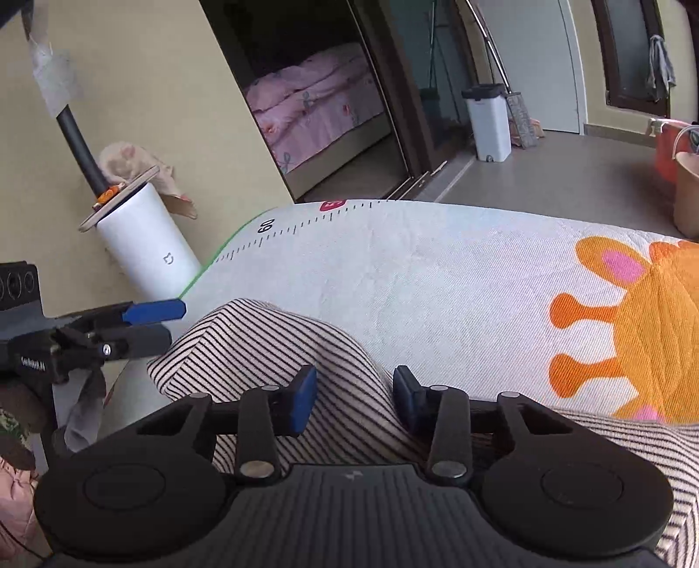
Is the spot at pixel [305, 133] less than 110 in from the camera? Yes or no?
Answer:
Yes
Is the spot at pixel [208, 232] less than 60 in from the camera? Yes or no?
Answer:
Yes
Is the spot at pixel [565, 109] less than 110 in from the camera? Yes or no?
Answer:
Yes
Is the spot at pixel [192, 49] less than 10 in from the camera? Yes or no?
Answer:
No
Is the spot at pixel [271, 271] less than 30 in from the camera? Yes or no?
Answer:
Yes
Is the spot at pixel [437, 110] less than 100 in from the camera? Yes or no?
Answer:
Yes
